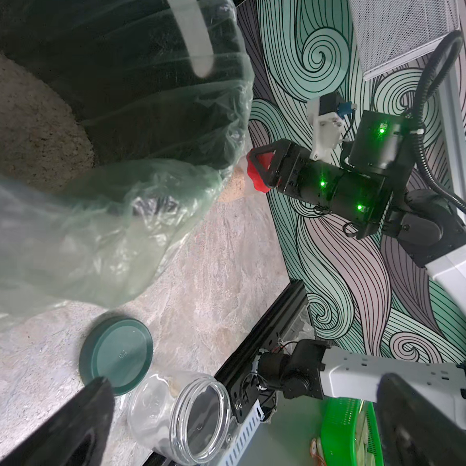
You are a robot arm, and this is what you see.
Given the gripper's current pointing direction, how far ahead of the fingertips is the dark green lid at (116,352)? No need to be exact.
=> The dark green lid at (116,352) is 16 centimetres ahead.
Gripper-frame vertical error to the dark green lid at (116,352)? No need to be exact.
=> The up/down move of the end effector in its own frame that lines it up with the dark green lid at (116,352) is 17 centimetres down.
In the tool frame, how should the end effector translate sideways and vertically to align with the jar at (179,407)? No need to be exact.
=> Aligning the claw with the jar at (179,407) in gripper coordinates takes 7 centimetres left and 20 centimetres down.
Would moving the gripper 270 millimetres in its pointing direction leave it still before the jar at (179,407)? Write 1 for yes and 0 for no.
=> 0
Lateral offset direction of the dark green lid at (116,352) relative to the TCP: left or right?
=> For the dark green lid at (116,352), it's left.
